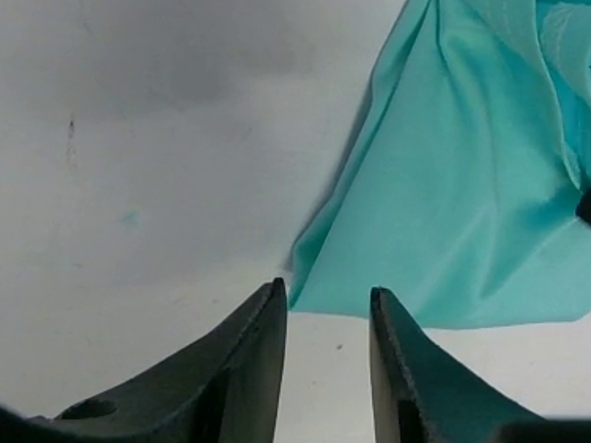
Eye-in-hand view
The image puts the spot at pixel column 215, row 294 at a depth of 23.9 centimetres.
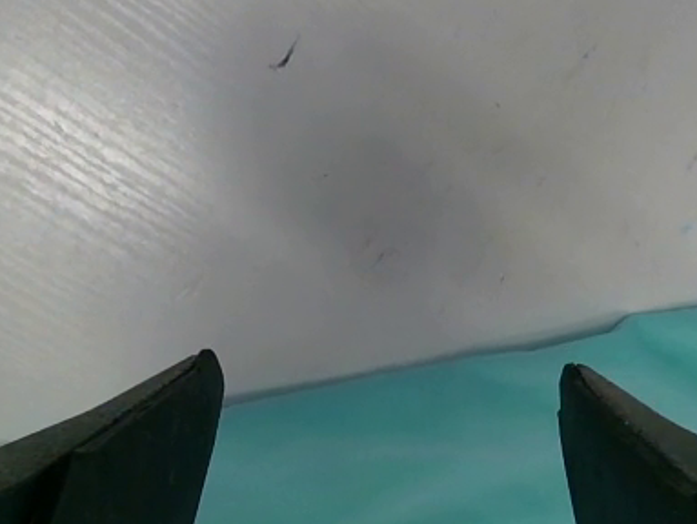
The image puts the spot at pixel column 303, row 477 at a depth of 30.1 centimetres.
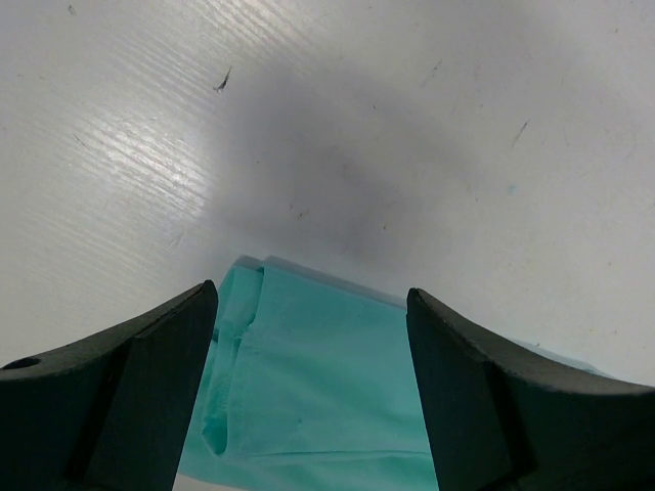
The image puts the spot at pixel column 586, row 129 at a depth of 23.4 centimetres.
